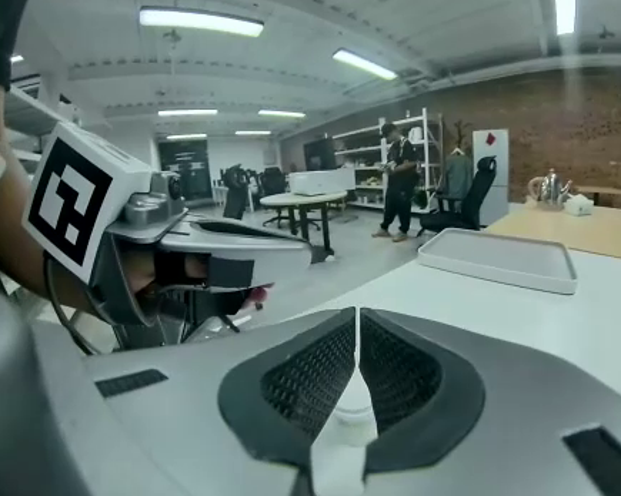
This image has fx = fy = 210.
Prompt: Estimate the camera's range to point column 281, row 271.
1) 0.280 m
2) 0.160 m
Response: 2

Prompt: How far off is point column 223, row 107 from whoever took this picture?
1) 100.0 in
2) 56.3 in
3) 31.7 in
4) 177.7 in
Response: 4

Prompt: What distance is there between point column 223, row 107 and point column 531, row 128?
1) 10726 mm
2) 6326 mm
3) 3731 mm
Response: 2

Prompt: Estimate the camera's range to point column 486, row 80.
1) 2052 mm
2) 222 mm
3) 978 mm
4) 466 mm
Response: 1

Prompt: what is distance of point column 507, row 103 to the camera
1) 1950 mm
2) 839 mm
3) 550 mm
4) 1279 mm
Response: 1

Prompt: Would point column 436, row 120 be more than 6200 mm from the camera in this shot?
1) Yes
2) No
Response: 2

